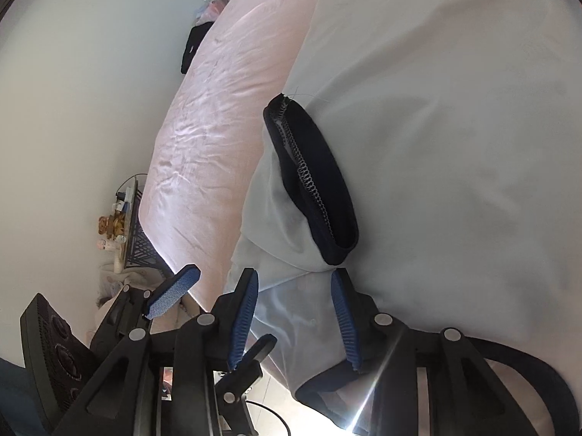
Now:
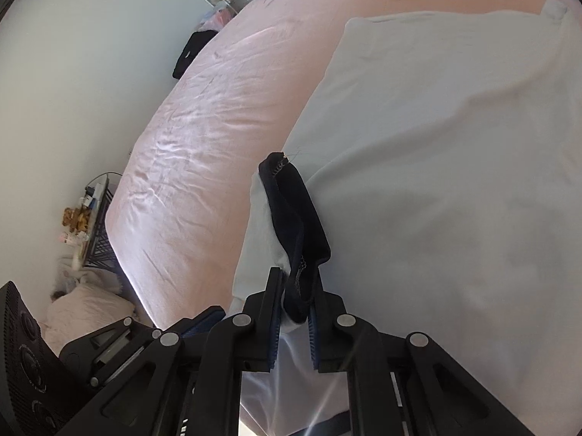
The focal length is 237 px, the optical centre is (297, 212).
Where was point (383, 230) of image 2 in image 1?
[377, 135]
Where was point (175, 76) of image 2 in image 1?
[183, 71]
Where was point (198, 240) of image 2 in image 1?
[220, 200]
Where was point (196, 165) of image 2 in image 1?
[212, 137]
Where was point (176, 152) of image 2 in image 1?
[193, 132]
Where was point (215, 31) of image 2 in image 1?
[212, 21]
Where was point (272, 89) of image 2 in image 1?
[270, 53]
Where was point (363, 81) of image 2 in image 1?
[345, 21]
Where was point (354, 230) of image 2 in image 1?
[350, 142]
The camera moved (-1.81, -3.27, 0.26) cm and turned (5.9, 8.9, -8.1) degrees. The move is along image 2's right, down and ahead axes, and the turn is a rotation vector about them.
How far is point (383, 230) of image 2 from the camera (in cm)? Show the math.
Same point in image 1: (377, 135)
Lens distortion: too large to triangulate
Depth ≈ 12.1 cm
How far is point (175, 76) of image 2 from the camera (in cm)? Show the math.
Same point in image 1: (183, 71)
Lens distortion: too large to triangulate
Depth ≈ 152.3 cm
